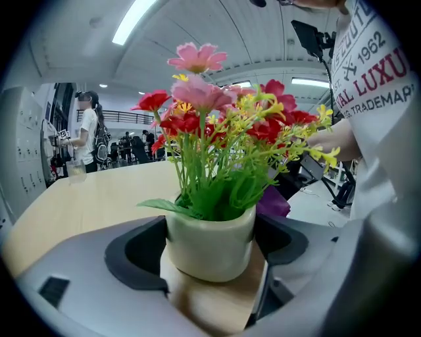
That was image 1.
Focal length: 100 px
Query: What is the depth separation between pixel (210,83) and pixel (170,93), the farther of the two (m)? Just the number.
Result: 0.7
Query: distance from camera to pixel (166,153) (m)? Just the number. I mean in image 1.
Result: 2.6
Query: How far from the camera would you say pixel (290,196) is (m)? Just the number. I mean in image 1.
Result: 0.2
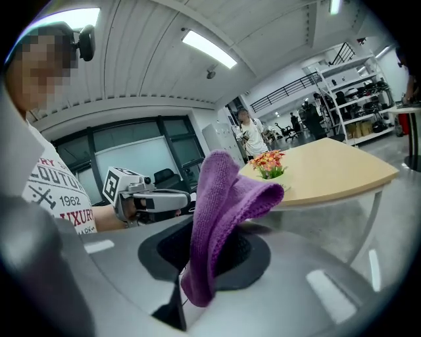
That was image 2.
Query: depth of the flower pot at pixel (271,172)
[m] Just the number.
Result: 0.4
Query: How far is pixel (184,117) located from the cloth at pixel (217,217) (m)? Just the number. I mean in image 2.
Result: 3.5
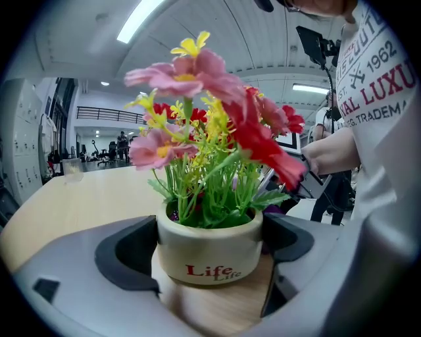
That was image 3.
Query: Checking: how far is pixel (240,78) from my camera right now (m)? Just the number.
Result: 2.0
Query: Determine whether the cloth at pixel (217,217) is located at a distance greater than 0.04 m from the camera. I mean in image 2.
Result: Yes
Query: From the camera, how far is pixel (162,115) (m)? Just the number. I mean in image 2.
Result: 2.4
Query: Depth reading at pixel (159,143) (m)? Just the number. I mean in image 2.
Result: 2.3
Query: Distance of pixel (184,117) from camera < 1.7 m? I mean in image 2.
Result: No
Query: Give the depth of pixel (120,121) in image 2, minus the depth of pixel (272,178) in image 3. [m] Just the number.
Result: 1.6
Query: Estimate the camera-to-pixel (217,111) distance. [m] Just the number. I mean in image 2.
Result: 3.6
